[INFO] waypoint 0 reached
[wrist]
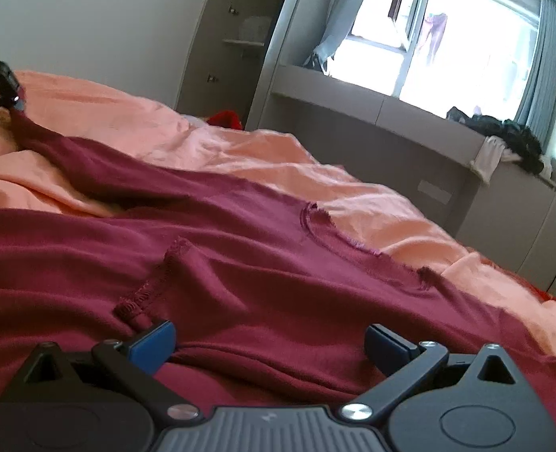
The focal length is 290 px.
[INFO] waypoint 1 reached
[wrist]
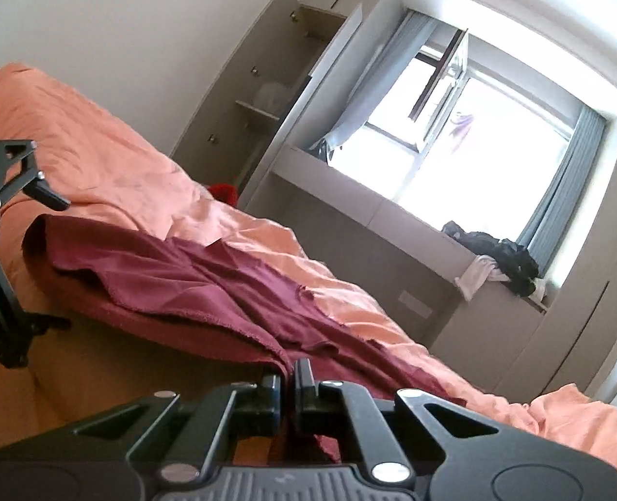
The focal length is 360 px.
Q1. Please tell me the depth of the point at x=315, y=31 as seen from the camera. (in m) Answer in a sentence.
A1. The point at x=315, y=31 appears at a camera distance of 2.44 m.

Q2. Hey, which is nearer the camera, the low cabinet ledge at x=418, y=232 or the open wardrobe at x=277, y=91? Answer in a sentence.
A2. Looking at the low cabinet ledge at x=418, y=232 and the open wardrobe at x=277, y=91, the camera sits closer to the low cabinet ledge.

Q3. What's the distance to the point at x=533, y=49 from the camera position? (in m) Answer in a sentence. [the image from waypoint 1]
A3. The z-distance from the camera to the point at x=533, y=49 is 1.89 m.

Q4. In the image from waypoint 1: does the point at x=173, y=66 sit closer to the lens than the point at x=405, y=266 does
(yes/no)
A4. yes

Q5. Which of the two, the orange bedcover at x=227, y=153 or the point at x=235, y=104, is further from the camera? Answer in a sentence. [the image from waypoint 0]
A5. Between the orange bedcover at x=227, y=153 and the point at x=235, y=104, the object deeper in the scene is the point at x=235, y=104.

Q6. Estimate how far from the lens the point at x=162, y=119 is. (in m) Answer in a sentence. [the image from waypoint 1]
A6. The distance between the lens and the point at x=162, y=119 is 1.91 m.

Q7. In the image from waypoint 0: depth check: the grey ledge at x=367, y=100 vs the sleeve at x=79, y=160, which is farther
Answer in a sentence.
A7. Of the grey ledge at x=367, y=100 and the sleeve at x=79, y=160, the one sitting further away is the grey ledge.

